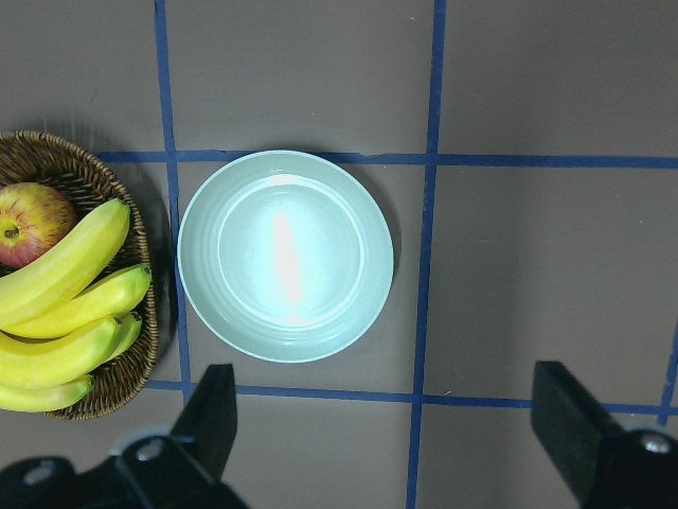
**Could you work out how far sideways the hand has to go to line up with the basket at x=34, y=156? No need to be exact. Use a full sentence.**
Laterally, the basket lies away from the gripper tips by 12 inches to the left.

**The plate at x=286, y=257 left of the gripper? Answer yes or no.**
Yes

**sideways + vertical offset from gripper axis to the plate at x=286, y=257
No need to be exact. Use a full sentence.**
The sideways and vertical offset from the gripper's axis to the plate at x=286, y=257 is 3 inches to the left and 1 inch down.

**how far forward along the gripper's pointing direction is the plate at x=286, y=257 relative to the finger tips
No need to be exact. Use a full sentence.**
Only counting the approach direction, the plate at x=286, y=257 is forward of the fingertip plane by 12 inches.

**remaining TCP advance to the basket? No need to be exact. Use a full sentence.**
The forward distance from the fingertips along the gripper's axis to the basket is 12 inches.

